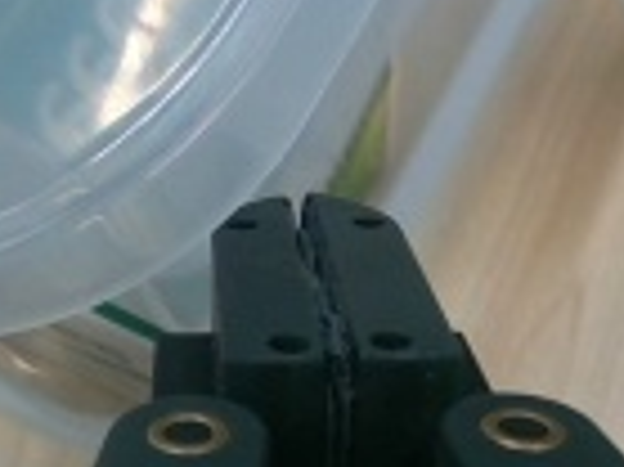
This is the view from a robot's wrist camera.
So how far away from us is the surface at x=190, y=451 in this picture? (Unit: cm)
7.5
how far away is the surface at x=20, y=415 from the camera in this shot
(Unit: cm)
23.7
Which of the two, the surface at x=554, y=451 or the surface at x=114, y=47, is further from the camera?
surface at x=114, y=47
